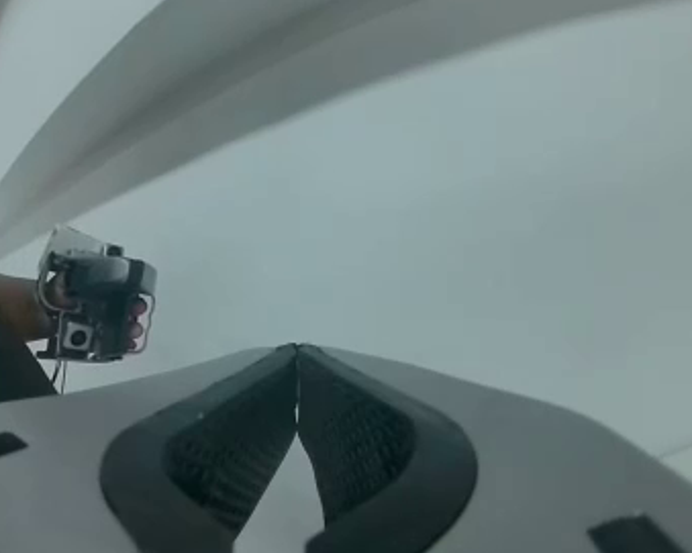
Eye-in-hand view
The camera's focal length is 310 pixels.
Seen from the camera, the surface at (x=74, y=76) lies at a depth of thirty-six centimetres.
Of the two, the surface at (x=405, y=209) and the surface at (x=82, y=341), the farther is the surface at (x=405, y=209).
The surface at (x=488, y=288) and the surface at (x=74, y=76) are seventy-nine centimetres apart.
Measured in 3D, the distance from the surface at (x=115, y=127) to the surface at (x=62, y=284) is fifty centimetres.
